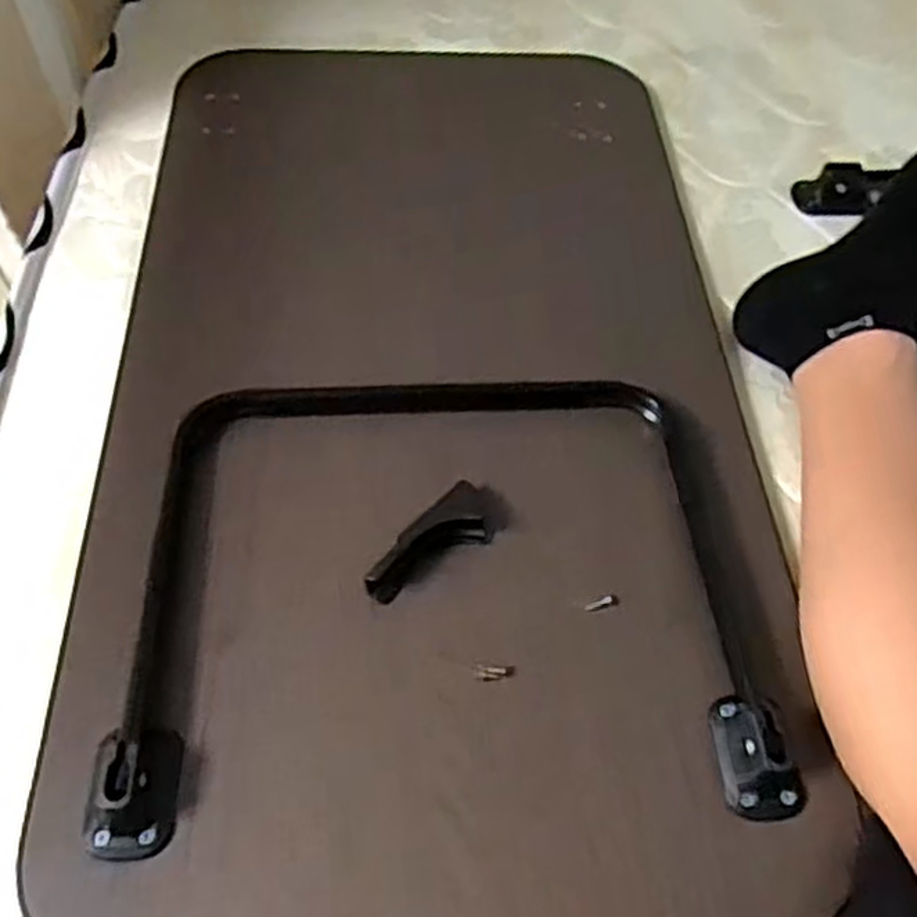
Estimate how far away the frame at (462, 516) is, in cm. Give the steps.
Endpoints: (85, 823), (802, 777)
Actual span ≈ 38.3 cm
Span in pixels = √((802 - 85)² + (823 - 777)²) = 718 px
Focal length ≈ 880 px
Depth = focal length × actual span / span in pixels = 880 × 38.3 / 718 = 46.9 cm
